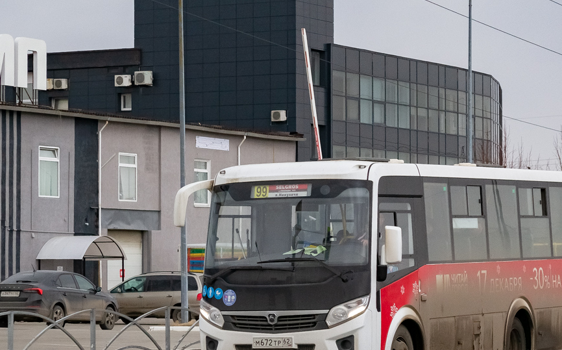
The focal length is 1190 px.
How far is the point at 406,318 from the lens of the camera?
601 inches

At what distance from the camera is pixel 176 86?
71330 millimetres

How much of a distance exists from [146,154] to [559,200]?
106 ft

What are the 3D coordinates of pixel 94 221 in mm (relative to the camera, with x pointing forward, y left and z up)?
(47516, 7385, -1822)

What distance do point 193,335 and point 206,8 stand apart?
50901mm

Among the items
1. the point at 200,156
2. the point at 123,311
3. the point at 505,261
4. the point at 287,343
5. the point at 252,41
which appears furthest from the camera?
the point at 252,41

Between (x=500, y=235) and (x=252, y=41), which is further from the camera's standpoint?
(x=252, y=41)

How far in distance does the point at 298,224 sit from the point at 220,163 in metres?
37.4

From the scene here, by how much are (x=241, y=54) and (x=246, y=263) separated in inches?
2218

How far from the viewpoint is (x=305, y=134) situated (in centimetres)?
6939

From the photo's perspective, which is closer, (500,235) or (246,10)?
(500,235)

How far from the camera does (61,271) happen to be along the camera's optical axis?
3409cm

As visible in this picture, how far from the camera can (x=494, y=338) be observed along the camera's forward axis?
17136mm

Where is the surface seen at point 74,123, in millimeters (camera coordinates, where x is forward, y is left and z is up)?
(47020, 8081, 2039)

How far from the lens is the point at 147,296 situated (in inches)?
1422

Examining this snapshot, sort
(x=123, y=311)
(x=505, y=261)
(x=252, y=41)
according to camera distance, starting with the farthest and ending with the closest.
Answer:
(x=252, y=41) > (x=123, y=311) > (x=505, y=261)

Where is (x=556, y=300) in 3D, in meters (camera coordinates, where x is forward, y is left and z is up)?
(18.57, -4.30, -1.96)

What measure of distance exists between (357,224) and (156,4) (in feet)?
196

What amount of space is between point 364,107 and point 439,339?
185 ft

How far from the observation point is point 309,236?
1504 cm

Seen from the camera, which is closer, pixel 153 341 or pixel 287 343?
pixel 287 343

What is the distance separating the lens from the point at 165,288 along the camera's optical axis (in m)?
36.0

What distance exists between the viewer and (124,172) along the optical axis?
48.9m
